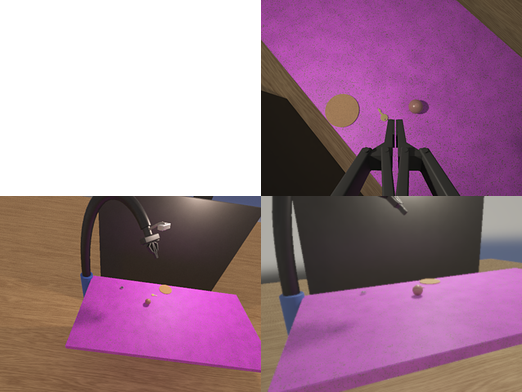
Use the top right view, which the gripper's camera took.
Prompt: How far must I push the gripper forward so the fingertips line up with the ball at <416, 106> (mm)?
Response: 230 mm along the approach axis.

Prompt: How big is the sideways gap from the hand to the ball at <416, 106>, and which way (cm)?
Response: 5.6 cm to the right, more or less.

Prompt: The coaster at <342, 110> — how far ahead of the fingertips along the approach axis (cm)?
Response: That'd be 24.6 cm.

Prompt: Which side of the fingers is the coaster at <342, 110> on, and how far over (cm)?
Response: For the coaster at <342, 110>: 14.9 cm to the left.

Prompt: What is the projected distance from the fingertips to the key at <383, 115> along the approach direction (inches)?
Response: Approx. 9.4 in.

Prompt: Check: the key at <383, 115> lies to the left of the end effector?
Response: Yes.

